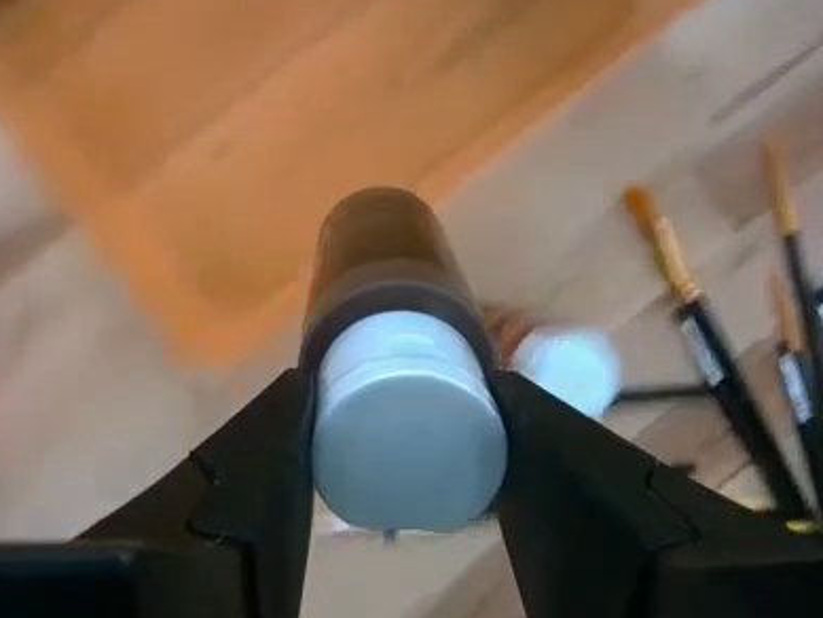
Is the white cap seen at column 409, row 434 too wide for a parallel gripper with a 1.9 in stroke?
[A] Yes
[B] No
[B]
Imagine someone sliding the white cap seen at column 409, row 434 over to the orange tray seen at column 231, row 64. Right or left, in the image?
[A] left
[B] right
[A]
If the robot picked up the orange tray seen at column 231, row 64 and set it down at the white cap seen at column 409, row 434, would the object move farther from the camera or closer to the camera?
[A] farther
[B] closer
[B]
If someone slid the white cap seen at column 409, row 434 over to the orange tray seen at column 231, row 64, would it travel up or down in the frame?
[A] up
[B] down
[A]
